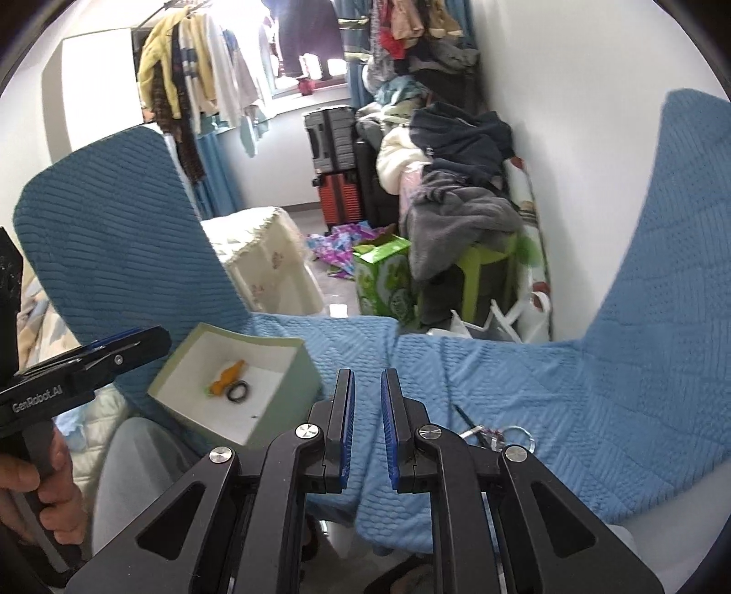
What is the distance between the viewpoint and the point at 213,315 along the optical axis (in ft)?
1.724

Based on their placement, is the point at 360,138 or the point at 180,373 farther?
the point at 360,138

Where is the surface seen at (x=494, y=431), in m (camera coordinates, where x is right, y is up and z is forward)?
(0.188, -0.180, 0.340)

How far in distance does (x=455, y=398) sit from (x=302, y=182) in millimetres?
2266

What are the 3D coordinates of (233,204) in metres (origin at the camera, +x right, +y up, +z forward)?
(-1.173, 0.907, 2.247)

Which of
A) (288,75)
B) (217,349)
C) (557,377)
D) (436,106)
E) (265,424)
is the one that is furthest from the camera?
(288,75)

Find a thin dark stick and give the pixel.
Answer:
[465, 418]

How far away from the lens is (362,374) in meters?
0.457

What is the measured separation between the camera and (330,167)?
1480 millimetres

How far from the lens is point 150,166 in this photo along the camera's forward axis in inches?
13.95

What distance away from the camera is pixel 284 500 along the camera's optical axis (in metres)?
0.051

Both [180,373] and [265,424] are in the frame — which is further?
[180,373]

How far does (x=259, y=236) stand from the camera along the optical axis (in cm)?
74.8

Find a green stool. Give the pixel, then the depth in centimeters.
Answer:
(471,284), 73.2 centimeters

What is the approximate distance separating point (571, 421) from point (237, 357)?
0.605 m

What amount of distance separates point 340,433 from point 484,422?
36.2cm

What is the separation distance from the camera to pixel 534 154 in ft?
2.271

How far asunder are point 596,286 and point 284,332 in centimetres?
69.1

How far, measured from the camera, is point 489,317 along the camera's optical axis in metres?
0.714
